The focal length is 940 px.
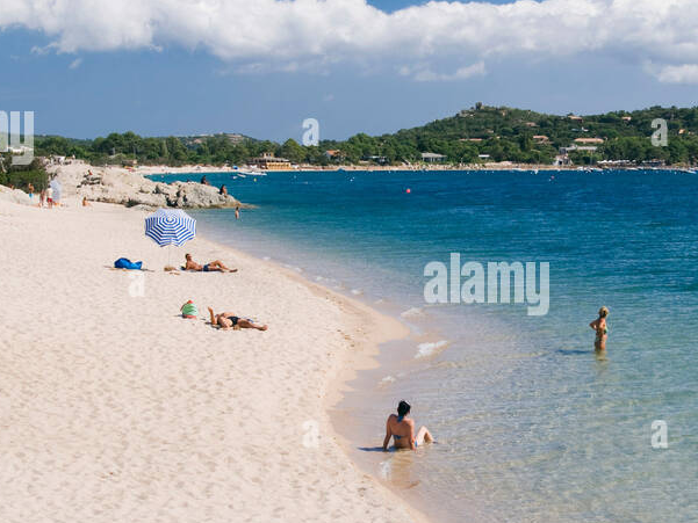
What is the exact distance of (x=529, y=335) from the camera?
2323 cm

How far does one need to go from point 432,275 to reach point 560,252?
11.3 m

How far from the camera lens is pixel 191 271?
101 feet

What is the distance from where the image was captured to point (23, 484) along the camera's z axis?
11040 mm

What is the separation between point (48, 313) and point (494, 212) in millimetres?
58587

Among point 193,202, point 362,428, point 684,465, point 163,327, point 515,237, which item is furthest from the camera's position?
point 193,202

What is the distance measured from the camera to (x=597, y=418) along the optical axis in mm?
15449

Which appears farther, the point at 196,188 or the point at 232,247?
the point at 196,188

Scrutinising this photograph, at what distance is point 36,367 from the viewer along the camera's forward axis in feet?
55.1

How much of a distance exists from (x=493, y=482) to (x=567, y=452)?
66.4 inches

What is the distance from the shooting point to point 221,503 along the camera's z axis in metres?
10.9

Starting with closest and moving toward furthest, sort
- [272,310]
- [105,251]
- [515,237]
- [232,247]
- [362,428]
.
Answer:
[362,428], [272,310], [105,251], [232,247], [515,237]

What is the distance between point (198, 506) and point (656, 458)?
657 centimetres

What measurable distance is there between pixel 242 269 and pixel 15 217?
527 inches

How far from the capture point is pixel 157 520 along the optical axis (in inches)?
403

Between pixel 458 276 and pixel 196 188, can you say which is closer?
pixel 458 276

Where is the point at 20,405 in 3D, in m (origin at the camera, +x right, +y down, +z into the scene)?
(-4.74, 2.14, 14.46)

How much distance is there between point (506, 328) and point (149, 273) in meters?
11.4

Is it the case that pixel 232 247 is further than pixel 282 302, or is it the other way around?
pixel 232 247

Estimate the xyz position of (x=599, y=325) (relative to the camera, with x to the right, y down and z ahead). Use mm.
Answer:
(5663, 1428, 20692)

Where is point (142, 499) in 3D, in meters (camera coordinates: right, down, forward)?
(-2.31, 2.70, 10.87)

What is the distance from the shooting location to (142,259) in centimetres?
3413

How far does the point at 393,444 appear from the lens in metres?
14.3
